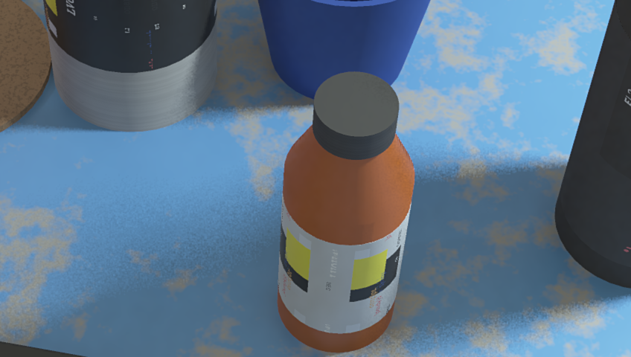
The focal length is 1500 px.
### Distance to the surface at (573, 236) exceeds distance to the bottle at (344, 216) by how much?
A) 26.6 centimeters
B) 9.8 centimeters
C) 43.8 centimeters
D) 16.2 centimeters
B

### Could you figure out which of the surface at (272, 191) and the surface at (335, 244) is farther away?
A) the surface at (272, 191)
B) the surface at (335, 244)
A

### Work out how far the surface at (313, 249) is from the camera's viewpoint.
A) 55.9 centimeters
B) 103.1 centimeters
A

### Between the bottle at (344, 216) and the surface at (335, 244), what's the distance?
1.6 centimeters

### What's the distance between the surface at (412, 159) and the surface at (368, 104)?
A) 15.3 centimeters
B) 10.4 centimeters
A

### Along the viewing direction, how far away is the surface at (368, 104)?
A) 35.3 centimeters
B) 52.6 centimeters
B

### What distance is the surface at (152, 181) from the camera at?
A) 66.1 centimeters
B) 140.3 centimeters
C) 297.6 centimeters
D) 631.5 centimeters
A

